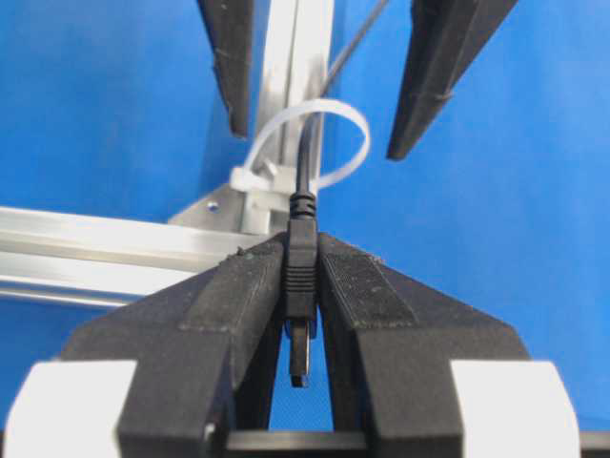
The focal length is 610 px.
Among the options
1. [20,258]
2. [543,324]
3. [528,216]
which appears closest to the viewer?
[20,258]

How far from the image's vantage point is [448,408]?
0.06m

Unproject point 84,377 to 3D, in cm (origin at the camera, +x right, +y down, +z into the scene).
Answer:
(-2.4, 1.7, 6.8)

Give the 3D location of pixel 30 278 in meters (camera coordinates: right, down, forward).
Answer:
(-0.097, 0.020, 0.222)

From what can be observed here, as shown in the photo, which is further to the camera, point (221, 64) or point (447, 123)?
point (447, 123)

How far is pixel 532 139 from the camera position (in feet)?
1.00

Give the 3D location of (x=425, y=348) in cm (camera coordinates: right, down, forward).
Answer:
(1.6, 1.5, 7.2)

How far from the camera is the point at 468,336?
7.4cm

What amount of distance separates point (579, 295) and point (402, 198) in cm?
9.0

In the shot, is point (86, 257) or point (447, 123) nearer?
point (86, 257)

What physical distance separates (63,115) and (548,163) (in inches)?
9.24

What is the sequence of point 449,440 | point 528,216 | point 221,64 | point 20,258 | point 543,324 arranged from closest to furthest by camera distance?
point 449,440, point 221,64, point 20,258, point 543,324, point 528,216

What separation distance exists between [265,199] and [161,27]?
0.413ft

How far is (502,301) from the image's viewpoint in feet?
0.87

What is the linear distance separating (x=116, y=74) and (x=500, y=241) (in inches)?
7.84

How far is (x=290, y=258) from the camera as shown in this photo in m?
0.14

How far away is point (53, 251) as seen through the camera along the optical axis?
0.754 ft

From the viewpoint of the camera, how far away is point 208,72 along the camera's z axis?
0.988 feet

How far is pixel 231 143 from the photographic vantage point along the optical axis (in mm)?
286

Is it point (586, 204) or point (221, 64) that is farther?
point (586, 204)

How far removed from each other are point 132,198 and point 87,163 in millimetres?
28

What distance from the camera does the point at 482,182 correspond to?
0.29 metres

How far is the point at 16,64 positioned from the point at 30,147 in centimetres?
4.8
